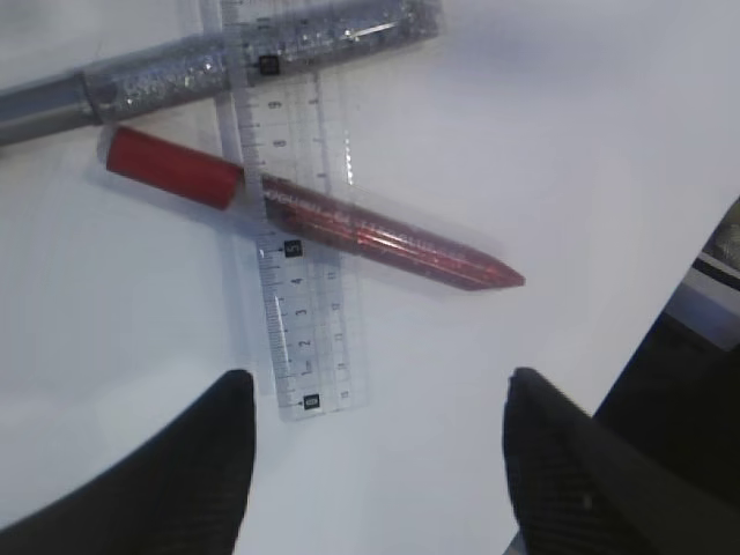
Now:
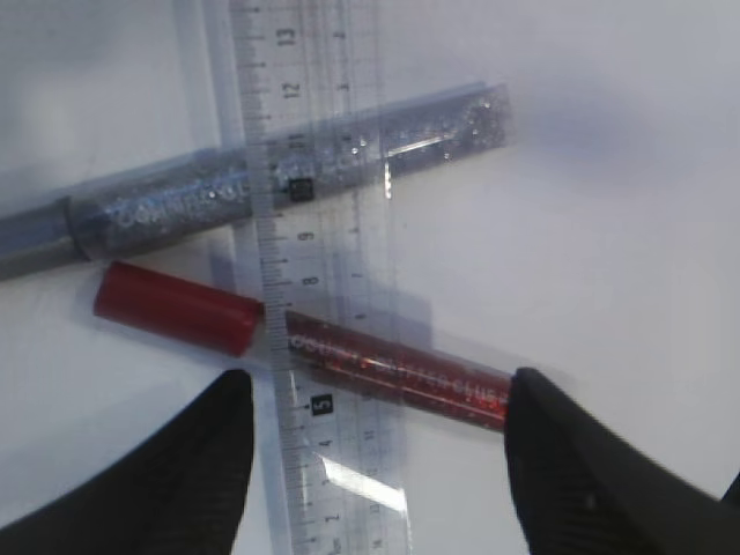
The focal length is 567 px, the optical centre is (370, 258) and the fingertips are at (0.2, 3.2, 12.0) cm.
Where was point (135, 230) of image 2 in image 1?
[138, 96]
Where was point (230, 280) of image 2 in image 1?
[214, 148]
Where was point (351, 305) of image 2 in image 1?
[313, 166]
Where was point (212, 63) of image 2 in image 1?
out of view
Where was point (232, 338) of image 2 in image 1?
[218, 194]
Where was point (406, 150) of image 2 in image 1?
[355, 35]
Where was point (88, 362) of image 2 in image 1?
[102, 214]
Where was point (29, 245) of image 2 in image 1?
[54, 107]
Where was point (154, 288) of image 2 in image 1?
[154, 147]
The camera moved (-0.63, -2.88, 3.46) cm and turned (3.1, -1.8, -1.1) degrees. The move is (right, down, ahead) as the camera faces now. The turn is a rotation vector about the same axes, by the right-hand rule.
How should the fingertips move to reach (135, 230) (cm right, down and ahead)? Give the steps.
Match in image 1: (138, 96)
Lens distortion: small
Corrected for the turn = (138, 96) rotated by (-3.1, 1.8, 1.1) degrees = (164, 126)
Disparity in y = 126 − 230 = -104 px
Pixels from centre = 126 − 258 = -132 px
Depth = (focal length × move down − pixels from centre × move ahead) / disparity = (567 × (-2.88) − (-132) × 3.46) / (-104) = (-1632.96 − (-456.72)) / (-104) = -1176.24 / (-104) = 11.3 cm
Right of the camera = (x − centre x) × depth / focal length = (135 − 370) × 11.3 / 567 = -4.7 cm
Down from the camera = (y − centre y) × depth / focal length = (230 − 258) × 11.3 / 567 = -0.6 cm
From the fingertips = (right, down, depth) − fingertips = (-4.7, -0.6, 11.3) − (0.2, 3.2, 12.0) = (-4.9, -3.8, -0.7) cm
Would closing now pinch that exact spot? no
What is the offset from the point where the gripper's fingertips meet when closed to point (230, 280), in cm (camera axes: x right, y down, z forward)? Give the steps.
Match in image 1: (214, 148)
Lens distortion: small
Corrected for the turn = (214, 148) rotated by (-3.1, 1.8, 1.1) degrees = (236, 178)
Disparity in y = 178 − 280 = -102 px
Pixels from centre = 178 − 258 = -80 px
Depth = (focal length × move down − pixels from centre × move ahead) / disparity = (567 × (-2.88) − (-80) × 3.46) / (-102) = (-1632.96 − (-276.8)) / (-102) = -1356.16 / (-102) = 13.3 cm
Right of the camera = (x − centre x) × depth / focal length = (230 − 370) × 13.3 / 567 = -3.3 cm
Down from the camera = (y − centre y) × depth / focal length = (280 − 258) × 13.3 / 567 = 0.5 cm
From the fingertips = (right, down, depth) − fingertips = (-3.3, 0.5, 13.3) − (0.2, 3.2, 12.0) = (-3.5, -2.7, 1.3) cm
Would closing now pinch that exact spot? no
